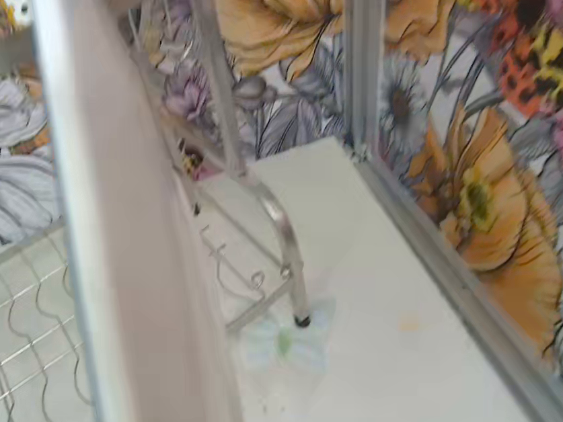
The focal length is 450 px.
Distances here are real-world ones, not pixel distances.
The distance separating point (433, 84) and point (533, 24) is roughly 5.8 inches.
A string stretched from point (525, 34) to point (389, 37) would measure 8.7 inches.
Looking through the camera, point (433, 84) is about 21.1 inches away.
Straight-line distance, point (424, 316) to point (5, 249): 21.8 inches.
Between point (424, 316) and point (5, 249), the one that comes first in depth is point (424, 316).
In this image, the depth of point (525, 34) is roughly 15.8 inches.
